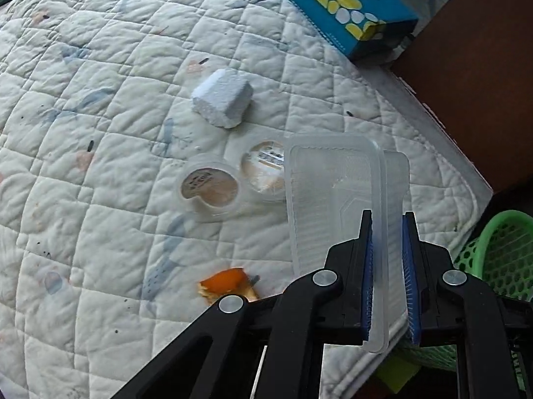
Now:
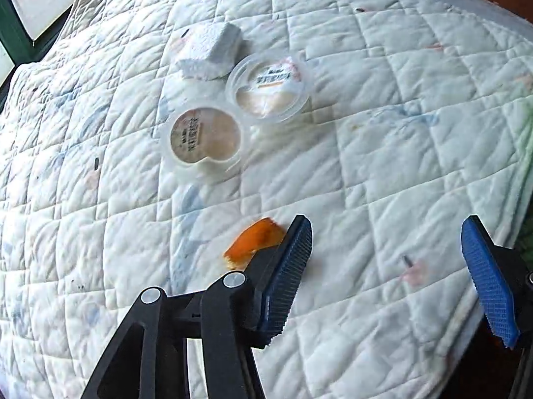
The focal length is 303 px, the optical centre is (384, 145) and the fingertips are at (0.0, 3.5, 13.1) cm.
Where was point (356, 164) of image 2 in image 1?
[306, 249]
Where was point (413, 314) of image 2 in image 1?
[323, 363]
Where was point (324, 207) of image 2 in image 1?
[281, 272]
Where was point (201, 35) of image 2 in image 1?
[222, 81]
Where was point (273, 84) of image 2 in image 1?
[272, 165]
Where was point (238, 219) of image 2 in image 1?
[213, 258]
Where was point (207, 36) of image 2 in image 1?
[226, 86]
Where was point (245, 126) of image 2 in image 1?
[242, 191]
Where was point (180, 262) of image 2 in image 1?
[157, 274]
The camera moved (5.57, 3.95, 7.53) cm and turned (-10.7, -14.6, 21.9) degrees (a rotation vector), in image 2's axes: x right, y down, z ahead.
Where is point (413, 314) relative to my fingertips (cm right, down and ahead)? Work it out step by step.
In image 1: (323, 363)
Lens distortion: noticeable, but triangulation still works here
Corrected for the turn = (323, 363) rotated by (10.7, 14.6, -21.9) degrees = (469, 282)
Shift in x = 469 - 413 = 56 px
Pixels from centre = 469 - 384 = 85 px
Depth = (focal length * move right - pixels from centre * move ahead) / shift = (303 * 5.57 - 85 * 7.53) / 56 = (1687.71 - 640.05) / 56 = 1047.66 / 56 = 18.7 cm
Right of the camera ~ 2.0 cm
Down from the camera ~ 11.8 cm
Offset = (right, down, depth) - fingertips = (2.0, 11.8, 18.7) - (0.0, 3.5, 13.1) = (2.0, 8.3, 5.6) cm
Is that point where the fingertips would close? no
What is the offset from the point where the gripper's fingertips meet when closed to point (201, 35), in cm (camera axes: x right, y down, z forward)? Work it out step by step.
In image 1: (222, 81)
Lens distortion: too large to triangulate
Estimated depth ~ 24.8 cm
Right of the camera ~ -18.2 cm
Down from the camera ~ -11.0 cm
Offset = (right, down, depth) - fingertips = (-18.2, -11.0, 24.8) - (0.0, 3.5, 13.1) = (-18.2, -14.5, 11.7) cm
Is that point where the fingertips would close? no
